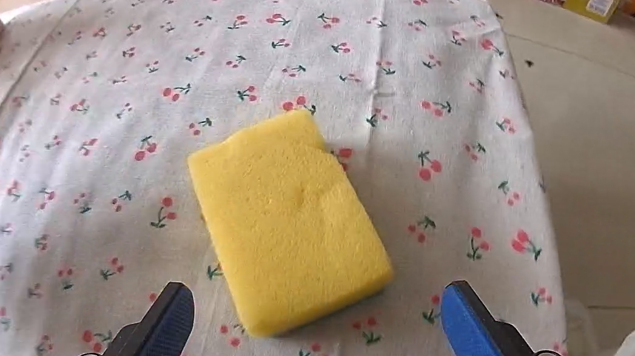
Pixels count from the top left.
**Question:** How wide is the yellow sponge @ x=301, y=252, for grasping purposes? [centimetres] A rough figure will do. Reply in plain English.
**Answer:** About 6 centimeters.

